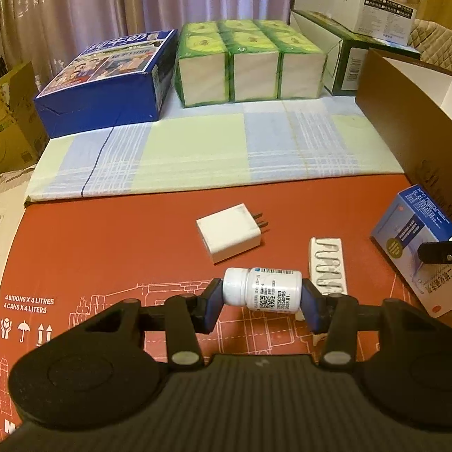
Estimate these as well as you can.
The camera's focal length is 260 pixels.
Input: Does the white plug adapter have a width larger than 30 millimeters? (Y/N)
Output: Y
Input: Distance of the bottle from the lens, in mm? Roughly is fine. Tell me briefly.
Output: The distance between the lens and the bottle is 141 millimeters.
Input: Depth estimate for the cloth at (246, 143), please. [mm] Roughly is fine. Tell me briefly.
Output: The range from the camera to the cloth at (246, 143) is 347 millimeters.
